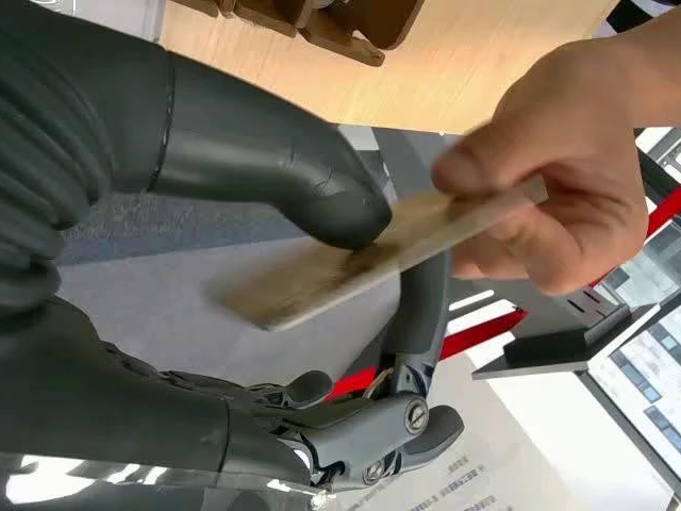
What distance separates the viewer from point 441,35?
37.7 cm

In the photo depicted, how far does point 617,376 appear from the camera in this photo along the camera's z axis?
314.2 centimetres

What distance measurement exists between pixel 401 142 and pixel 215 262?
93.4 centimetres

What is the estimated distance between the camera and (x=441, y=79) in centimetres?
42.2

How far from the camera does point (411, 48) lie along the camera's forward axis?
0.371 meters

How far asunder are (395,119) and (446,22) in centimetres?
9.6

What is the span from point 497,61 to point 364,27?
0.327 m

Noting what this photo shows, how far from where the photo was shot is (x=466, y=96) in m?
0.463

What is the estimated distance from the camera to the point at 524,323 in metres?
1.101

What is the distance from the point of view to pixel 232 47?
28.9 centimetres

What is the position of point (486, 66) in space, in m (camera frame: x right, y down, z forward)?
(0.145, -0.187, 0.443)

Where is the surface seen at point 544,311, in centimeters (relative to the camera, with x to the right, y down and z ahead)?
(48.4, 13.3, 104.9)

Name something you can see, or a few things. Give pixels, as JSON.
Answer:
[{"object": "card", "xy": [374, 261]}]

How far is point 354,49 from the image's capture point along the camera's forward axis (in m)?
0.166

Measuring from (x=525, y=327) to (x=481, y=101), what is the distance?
0.767 meters
